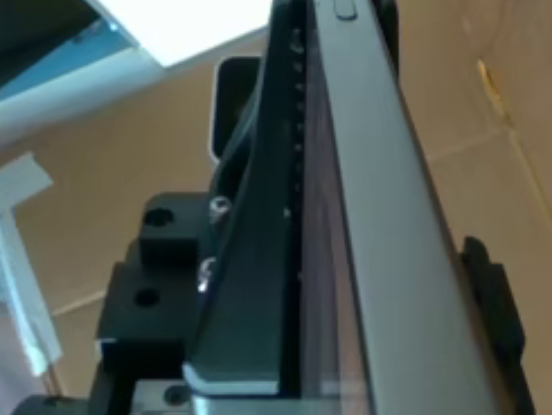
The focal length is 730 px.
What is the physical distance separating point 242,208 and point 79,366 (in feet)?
2.428

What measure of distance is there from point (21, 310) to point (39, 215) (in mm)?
107

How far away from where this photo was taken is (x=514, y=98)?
75.3 centimetres

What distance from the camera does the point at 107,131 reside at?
847 mm

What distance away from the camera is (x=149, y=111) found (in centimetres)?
84.7

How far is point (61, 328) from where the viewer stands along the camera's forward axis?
83.4 cm

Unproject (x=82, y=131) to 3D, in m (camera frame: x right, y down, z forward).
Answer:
(-0.223, -0.088, 0.848)

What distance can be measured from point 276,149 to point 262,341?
0.035 m

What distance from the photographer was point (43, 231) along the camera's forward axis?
0.842 meters

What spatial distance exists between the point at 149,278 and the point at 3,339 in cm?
71.6

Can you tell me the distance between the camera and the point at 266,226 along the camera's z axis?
0.134 metres

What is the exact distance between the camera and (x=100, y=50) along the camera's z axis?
839 mm

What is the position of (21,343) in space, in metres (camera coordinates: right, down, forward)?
(-0.284, 0.151, 0.835)

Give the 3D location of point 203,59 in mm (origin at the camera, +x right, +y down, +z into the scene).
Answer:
(-84, -173, 850)

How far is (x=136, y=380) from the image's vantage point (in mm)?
174

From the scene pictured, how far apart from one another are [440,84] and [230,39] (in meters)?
0.254

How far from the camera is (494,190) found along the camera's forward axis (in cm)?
80.1

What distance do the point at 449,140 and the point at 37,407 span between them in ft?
2.117
